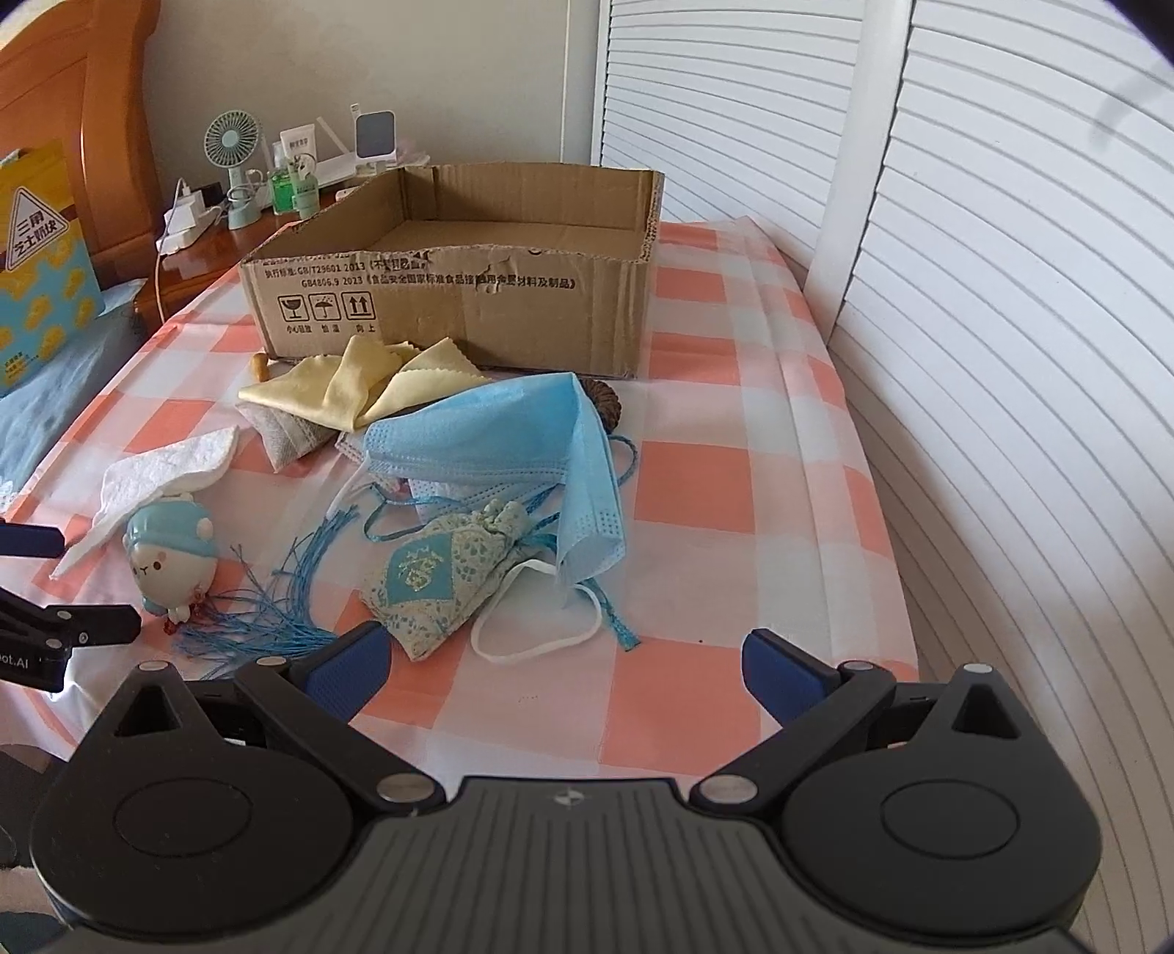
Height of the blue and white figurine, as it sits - 4 centimetres
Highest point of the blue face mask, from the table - 5 centimetres
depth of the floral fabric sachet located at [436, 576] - 20 centimetres
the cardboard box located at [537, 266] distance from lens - 26 centimetres
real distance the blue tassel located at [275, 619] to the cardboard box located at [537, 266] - 21 centimetres
